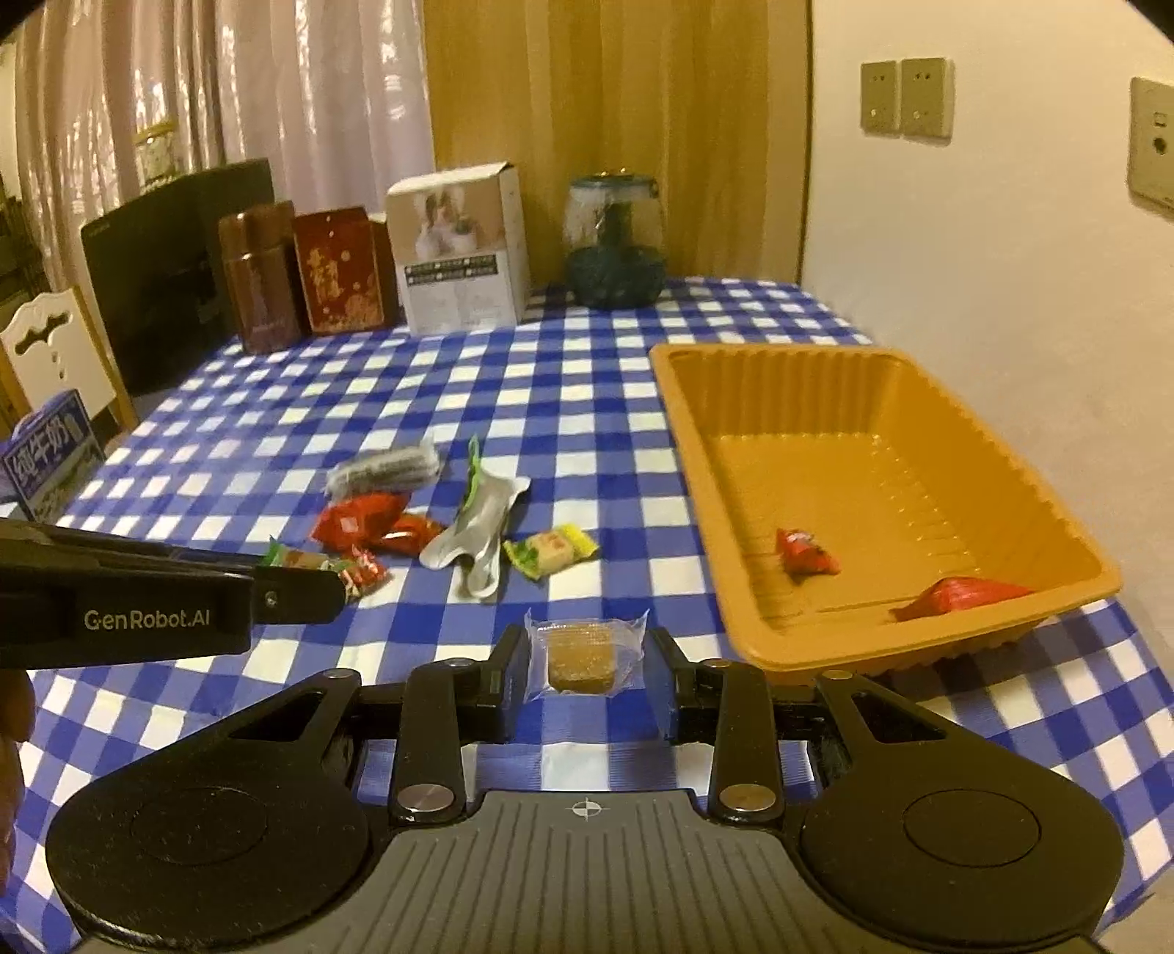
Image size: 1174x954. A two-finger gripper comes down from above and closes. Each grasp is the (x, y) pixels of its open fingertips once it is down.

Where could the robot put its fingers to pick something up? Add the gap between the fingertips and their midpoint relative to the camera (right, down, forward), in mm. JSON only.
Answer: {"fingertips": [[786, 591], [815, 539]], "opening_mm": 49, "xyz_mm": [120, 31, 287]}

